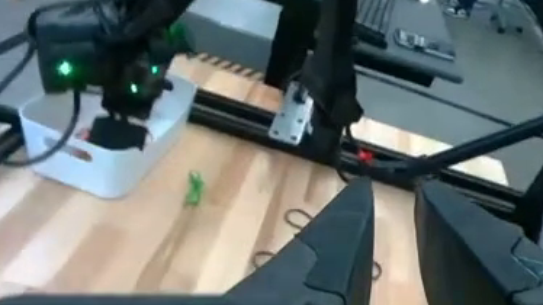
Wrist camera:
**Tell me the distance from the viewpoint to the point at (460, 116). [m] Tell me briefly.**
Looks like 2.91 m.

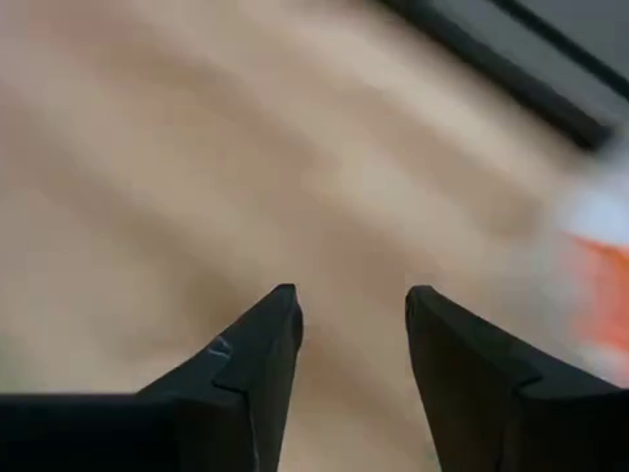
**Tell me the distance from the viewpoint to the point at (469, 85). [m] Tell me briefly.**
Looks like 0.31 m.

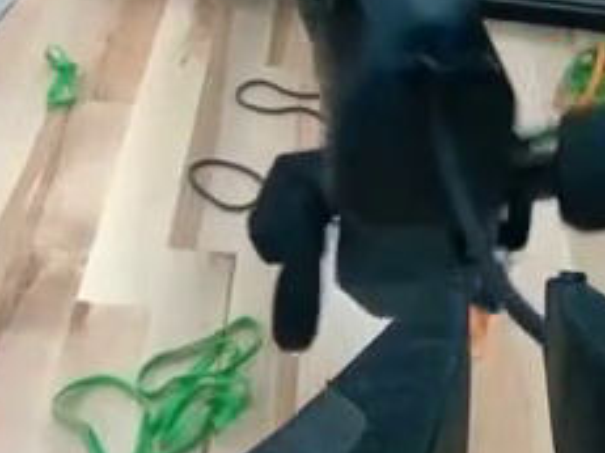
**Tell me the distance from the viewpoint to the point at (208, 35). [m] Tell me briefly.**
Looks like 0.69 m.

